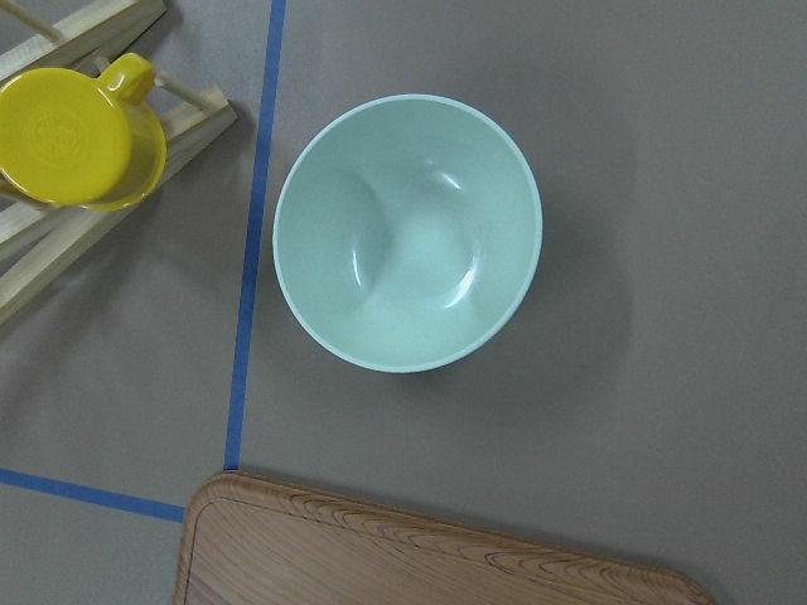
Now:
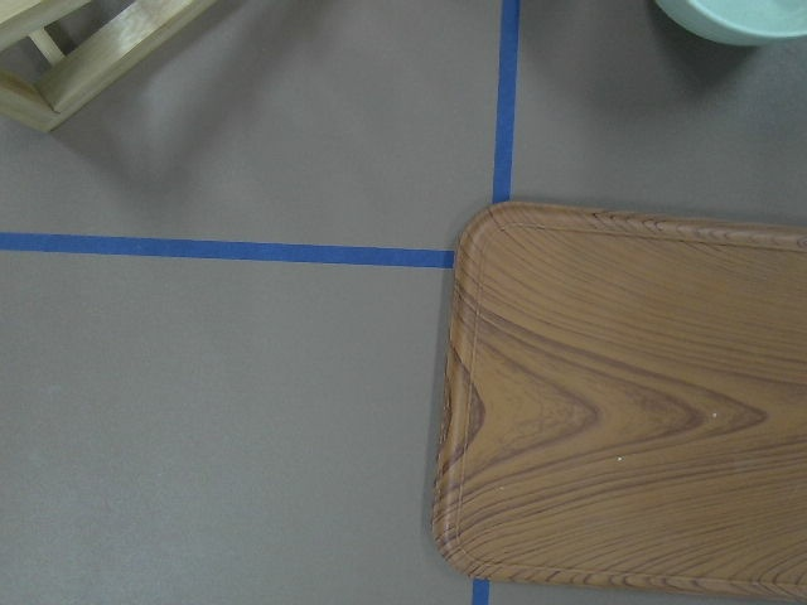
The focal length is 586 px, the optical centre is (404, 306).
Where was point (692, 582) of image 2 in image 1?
out of view
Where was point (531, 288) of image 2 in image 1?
[232, 560]
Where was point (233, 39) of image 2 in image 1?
[54, 317]
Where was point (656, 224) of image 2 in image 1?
[344, 516]
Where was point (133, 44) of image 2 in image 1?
out of view
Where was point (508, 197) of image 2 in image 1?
[236, 465]
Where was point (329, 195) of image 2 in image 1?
[103, 447]
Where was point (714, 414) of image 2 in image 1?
out of view
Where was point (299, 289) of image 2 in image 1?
[76, 523]
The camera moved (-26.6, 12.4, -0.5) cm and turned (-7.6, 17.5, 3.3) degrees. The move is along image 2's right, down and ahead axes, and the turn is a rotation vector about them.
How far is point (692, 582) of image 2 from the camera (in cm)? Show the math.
In image 1: out of view, so can't triangulate
Estimated depth ~ 33.0 cm
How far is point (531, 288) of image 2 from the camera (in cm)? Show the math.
In image 1: (232, 560)
Lens distortion: small
Without the rotation = (232, 560) rotated by (7.6, -17.5, -3.3) degrees = (42, 517)
Parallax in x = 42 - 531 = -489 px
Pixels from centre = 42 - 404 = -362 px
Depth = (focal length * move right - pixels from centre * move ahead) / parallax = (586 * (-26.6) - (-362) * (-0.5)) / (-489) = (-15587.6 - 181) / (-489) = -15768.6 / (-489) = 32.2 cm
